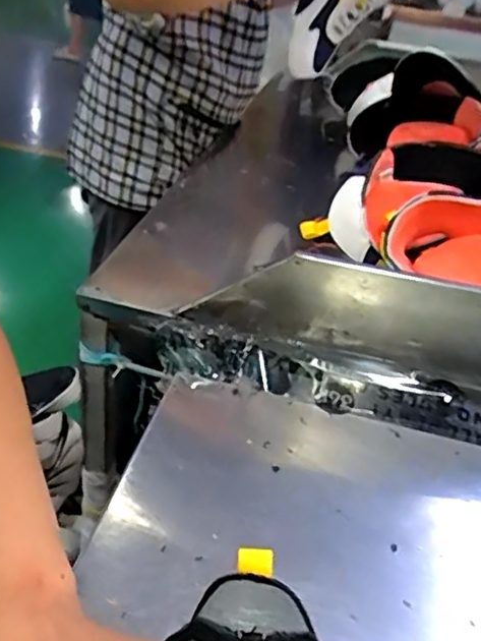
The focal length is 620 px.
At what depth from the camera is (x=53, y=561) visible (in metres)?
0.28

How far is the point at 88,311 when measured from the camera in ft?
2.04

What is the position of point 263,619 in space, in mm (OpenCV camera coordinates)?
(10, 134, 274)

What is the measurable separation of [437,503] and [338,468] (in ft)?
0.24

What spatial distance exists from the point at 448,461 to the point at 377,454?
0.06 metres

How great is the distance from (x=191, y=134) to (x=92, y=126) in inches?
6.71

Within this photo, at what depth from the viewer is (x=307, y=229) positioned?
75.8 cm

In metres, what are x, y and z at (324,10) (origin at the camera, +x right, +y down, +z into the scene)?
(0.118, -0.437, 0.904)

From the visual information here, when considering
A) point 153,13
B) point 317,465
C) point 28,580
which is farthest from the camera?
point 153,13

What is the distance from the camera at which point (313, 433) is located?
49.6 cm

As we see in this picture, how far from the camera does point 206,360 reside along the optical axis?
0.58 metres

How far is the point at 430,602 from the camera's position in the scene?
1.256 ft

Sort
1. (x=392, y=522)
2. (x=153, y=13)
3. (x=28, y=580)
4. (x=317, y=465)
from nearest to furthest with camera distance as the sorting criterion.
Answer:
(x=28, y=580) → (x=392, y=522) → (x=317, y=465) → (x=153, y=13)

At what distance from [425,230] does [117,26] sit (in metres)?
0.62

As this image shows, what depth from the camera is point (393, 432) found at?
1.699ft

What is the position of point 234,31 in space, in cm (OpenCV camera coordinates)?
(-1.1, -47.1, 103.2)

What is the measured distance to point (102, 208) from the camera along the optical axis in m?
1.10

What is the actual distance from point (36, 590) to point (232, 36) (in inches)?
38.29

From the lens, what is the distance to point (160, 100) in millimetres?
1014

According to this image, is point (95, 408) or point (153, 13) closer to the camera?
point (95, 408)

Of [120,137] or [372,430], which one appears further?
[120,137]

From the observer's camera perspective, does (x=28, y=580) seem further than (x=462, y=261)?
No

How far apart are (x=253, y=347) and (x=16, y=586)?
35.0 cm
